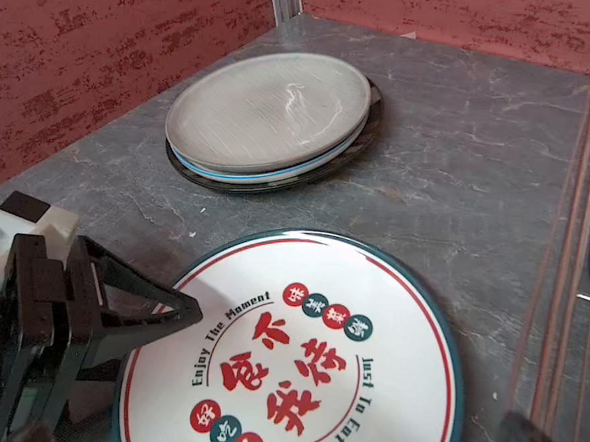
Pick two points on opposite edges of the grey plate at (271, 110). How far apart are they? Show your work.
Real span ≈ 20.3 cm
Edge pixels: (165, 131), (369, 94)
Span in the image = √((369 − 165)² + (131 − 94)²) = 207 px
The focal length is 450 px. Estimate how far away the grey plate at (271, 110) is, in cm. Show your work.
Distance from the camera = focal length × real span ÷ span in the image = 450 × 20.3 ÷ 207 = 44.1 cm
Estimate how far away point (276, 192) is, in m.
0.419
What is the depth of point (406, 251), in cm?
34.0
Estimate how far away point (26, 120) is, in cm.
56.4
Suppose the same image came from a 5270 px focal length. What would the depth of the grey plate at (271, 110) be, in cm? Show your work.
Distance from the camera = focal length × real span ÷ span in the image = 5270 × 20.3 ÷ 207 = 516.8 cm
